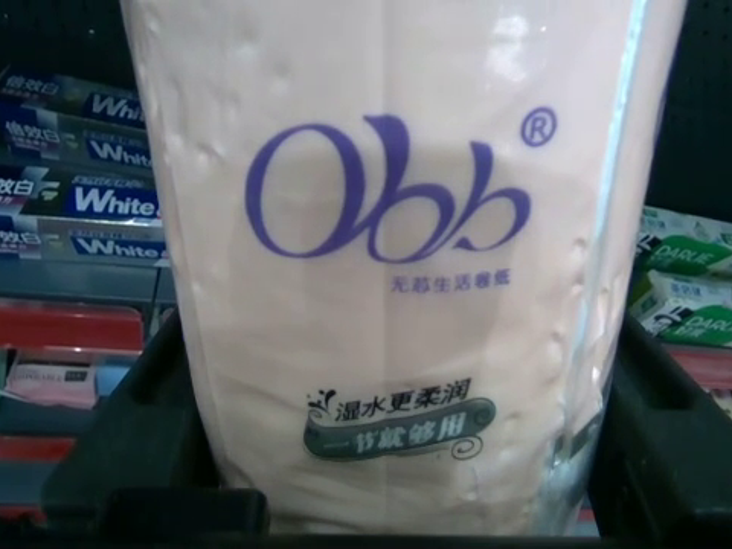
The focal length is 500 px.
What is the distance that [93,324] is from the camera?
37.0 cm

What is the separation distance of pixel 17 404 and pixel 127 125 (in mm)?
497

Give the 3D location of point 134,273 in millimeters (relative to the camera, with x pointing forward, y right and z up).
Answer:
(382, -179, 0)

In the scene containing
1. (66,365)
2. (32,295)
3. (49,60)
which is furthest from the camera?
(66,365)

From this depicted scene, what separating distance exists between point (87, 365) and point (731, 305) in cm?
74.5

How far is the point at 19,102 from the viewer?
0.37 meters

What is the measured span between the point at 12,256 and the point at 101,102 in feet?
0.45

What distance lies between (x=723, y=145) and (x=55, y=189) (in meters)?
0.76

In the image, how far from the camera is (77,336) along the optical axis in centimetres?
37.5

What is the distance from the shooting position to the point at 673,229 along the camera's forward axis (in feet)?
1.56

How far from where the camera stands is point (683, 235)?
0.47 meters

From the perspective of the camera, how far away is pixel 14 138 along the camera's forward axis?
39.8 centimetres

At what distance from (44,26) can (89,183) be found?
0.761 ft

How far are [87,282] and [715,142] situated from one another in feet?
2.45

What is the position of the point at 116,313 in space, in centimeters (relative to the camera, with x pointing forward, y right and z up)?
(36.8, -18.6, -2.9)

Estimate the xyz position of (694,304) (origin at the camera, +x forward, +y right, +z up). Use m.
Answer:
(0.425, 0.271, -0.025)

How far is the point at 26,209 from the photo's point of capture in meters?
0.33

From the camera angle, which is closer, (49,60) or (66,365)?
(49,60)

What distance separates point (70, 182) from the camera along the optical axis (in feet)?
1.14

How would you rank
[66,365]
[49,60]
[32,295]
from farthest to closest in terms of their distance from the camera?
[66,365] > [49,60] > [32,295]

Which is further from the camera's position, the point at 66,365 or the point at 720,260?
the point at 66,365

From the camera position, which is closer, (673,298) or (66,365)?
(673,298)

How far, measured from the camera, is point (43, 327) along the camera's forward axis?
367 mm
